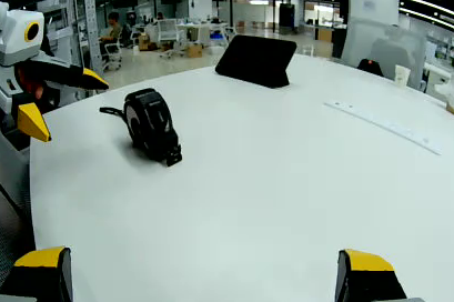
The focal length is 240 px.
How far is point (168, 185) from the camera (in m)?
0.270
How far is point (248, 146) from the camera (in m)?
0.340
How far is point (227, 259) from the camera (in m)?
0.183
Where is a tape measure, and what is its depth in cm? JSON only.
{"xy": [151, 123], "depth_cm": 29.6}
